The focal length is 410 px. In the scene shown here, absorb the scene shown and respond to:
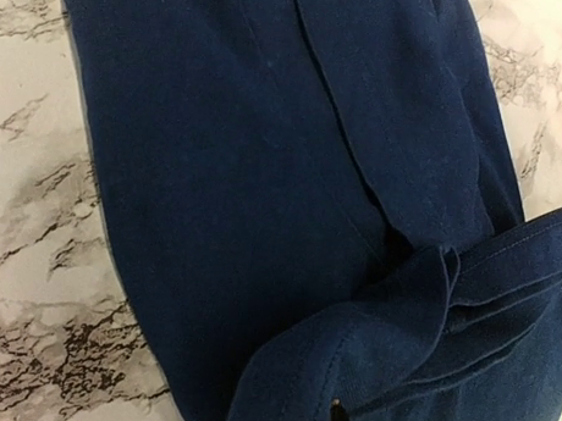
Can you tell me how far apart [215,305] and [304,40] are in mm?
108

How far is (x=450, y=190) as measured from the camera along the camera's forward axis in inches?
6.73

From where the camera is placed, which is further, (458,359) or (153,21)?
(458,359)

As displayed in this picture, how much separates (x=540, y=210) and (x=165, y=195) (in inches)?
9.23

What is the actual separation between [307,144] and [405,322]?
7.4 cm

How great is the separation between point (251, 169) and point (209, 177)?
0.60 inches

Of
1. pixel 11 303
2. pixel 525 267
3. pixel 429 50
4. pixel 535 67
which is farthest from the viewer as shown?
pixel 535 67

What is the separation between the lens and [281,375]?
90mm

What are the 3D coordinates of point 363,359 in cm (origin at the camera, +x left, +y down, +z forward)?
(-2.5, 4.5, 11.8)

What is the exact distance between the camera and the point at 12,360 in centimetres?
11.7

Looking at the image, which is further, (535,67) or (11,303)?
(535,67)

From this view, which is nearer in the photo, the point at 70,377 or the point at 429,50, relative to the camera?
the point at 70,377

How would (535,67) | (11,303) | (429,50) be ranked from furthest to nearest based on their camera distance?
(535,67)
(429,50)
(11,303)

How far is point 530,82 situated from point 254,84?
0.22m

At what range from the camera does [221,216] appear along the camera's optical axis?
5.45 inches

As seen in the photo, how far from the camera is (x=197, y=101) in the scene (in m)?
0.14

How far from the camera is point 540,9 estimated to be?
0.876 ft

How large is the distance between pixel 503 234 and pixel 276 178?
9.5cm

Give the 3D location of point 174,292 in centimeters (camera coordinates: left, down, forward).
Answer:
(3.6, 2.7, 13.3)

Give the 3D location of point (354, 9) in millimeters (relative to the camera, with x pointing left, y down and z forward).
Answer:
(-32, -89, 166)

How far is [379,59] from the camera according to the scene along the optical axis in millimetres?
169

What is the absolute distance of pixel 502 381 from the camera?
18.5cm

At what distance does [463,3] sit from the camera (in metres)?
0.20
